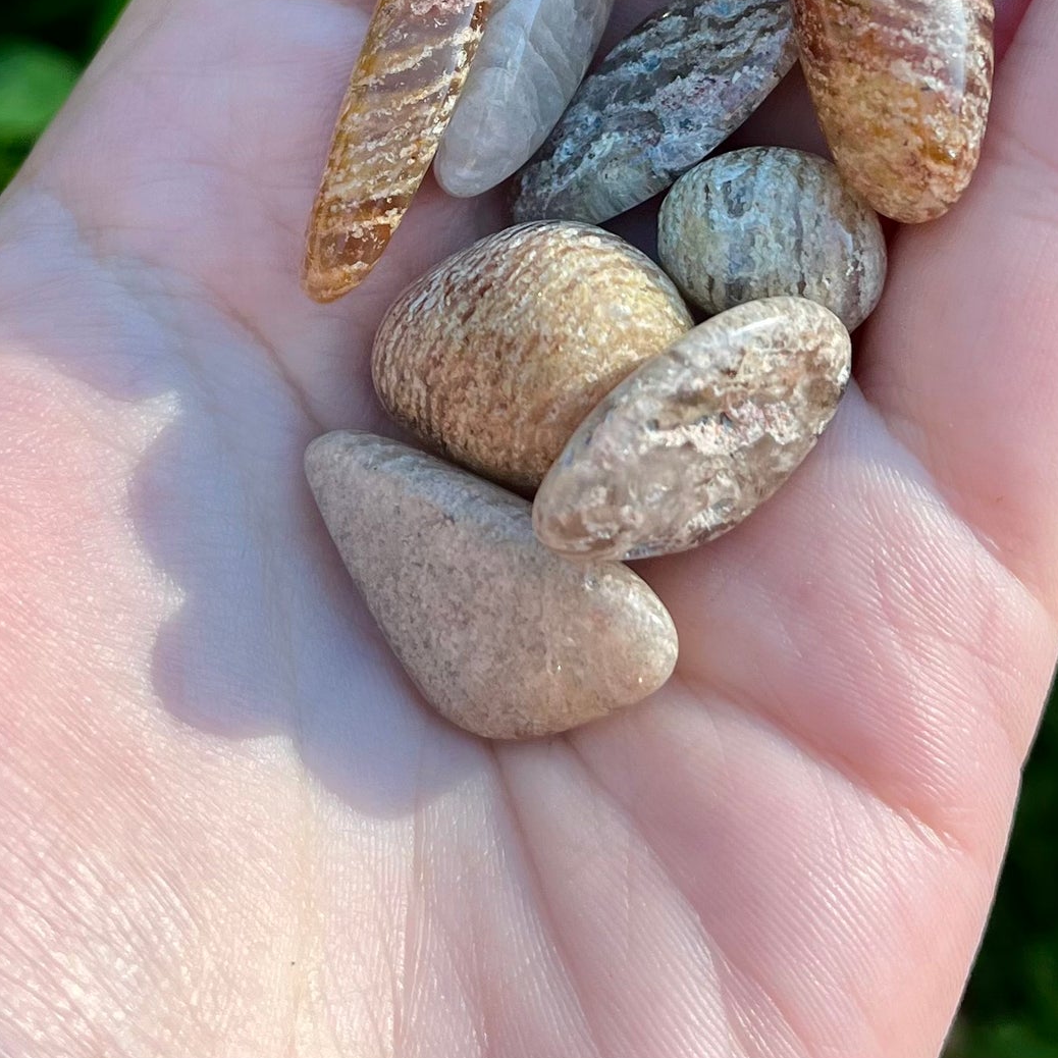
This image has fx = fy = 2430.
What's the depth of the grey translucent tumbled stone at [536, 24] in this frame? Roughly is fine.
18 cm.
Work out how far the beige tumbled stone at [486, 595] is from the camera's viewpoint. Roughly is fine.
16 cm.
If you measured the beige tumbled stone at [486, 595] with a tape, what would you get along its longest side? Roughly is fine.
3 cm.
